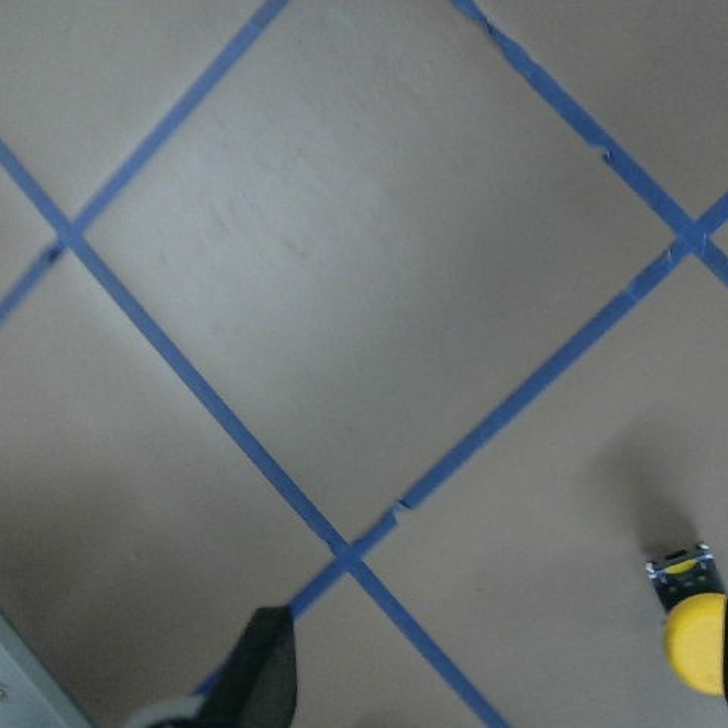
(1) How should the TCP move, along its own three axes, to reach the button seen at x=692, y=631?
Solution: 8.9 cm to the right, 7.0 cm down, 13.1 cm forward
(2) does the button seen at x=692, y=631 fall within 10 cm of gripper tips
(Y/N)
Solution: N
